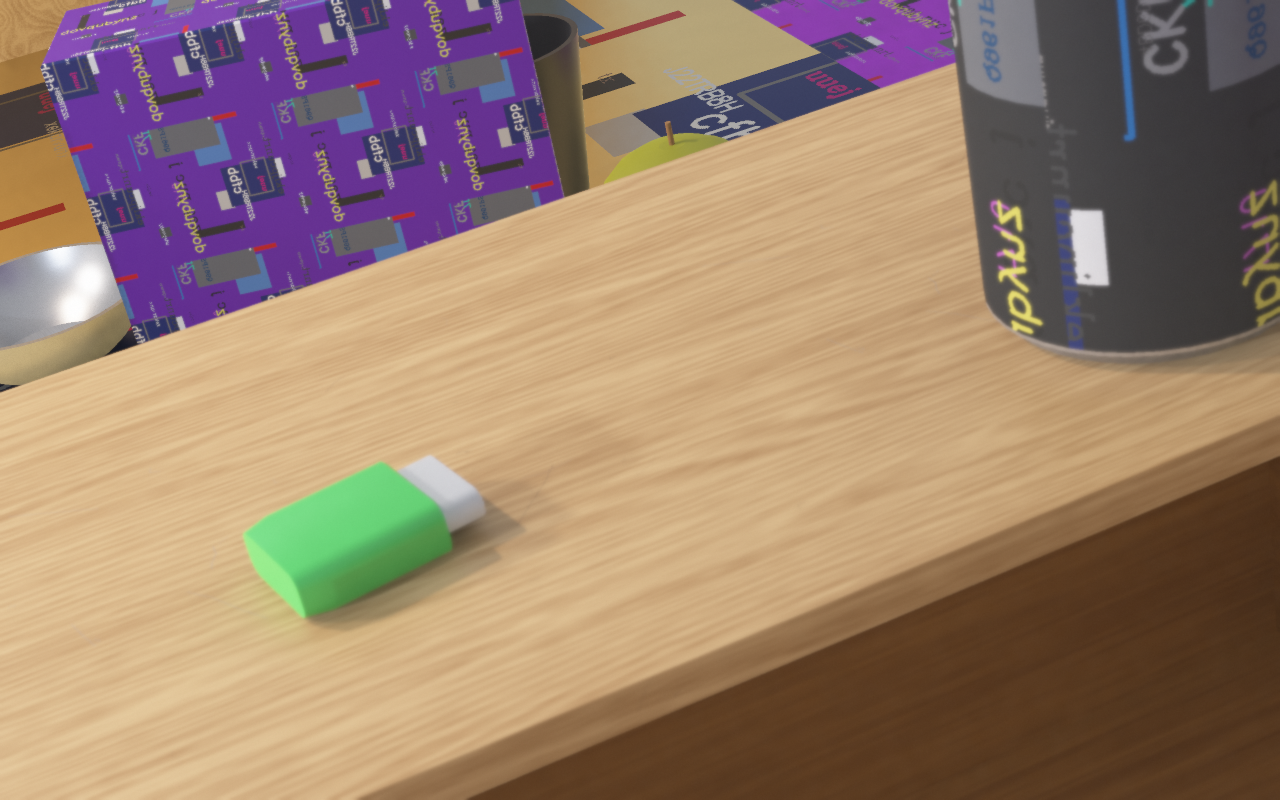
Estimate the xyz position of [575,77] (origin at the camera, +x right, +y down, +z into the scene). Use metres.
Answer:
(-0.030, -0.152, 0.961)

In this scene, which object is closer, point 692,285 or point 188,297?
point 692,285

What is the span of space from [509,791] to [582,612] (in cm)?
13.8

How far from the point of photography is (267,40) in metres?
0.69

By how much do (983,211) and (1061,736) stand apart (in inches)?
7.91

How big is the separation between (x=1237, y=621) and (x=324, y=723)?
1.051 ft

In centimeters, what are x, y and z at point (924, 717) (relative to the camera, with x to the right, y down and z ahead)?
(7.9, 8.8, 56.6)

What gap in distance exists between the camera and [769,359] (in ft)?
1.55

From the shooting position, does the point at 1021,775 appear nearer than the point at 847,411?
No

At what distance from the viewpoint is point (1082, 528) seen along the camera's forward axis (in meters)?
0.40

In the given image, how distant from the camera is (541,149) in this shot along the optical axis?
2.377ft

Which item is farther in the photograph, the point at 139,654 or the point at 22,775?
the point at 139,654

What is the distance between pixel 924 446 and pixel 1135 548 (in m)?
0.17

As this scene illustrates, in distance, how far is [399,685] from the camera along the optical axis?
388 millimetres

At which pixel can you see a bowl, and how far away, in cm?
(54, 306), 100.7 cm

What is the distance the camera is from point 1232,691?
1.927 feet

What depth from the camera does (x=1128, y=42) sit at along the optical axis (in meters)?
0.40

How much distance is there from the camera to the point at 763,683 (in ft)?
1.77
